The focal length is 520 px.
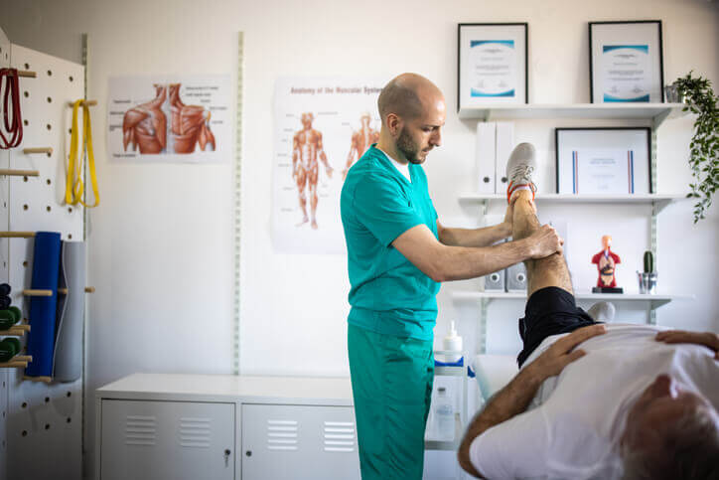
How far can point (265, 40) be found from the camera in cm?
244

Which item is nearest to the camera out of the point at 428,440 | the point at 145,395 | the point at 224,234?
the point at 428,440

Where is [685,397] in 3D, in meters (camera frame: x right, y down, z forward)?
(0.45, 0.22, 0.71)

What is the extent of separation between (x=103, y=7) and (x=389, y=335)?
2.24 m

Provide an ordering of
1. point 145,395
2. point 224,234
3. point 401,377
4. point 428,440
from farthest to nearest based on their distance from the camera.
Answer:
point 224,234
point 145,395
point 428,440
point 401,377

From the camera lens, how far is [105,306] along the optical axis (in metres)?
2.50

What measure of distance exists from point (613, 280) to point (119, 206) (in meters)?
2.28

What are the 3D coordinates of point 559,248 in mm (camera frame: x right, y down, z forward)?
(542, 24, 1397)

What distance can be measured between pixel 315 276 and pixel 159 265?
0.76 meters

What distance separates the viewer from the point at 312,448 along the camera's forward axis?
202cm

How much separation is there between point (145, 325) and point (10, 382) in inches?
23.1

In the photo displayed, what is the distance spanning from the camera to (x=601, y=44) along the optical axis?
2.30m

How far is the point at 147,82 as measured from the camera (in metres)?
2.49

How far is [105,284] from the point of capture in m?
2.51

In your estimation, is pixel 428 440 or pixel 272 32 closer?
pixel 428 440

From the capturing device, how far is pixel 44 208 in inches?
87.3

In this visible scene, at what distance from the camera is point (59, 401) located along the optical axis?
227cm

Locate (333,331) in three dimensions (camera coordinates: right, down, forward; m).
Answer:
(-0.12, 0.43, 2.40)

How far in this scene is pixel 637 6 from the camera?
7.61ft

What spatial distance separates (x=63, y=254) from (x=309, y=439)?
1.29 meters

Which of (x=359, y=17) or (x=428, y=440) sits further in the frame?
(x=359, y=17)

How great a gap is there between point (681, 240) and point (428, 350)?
1.54 m

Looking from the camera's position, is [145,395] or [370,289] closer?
[370,289]
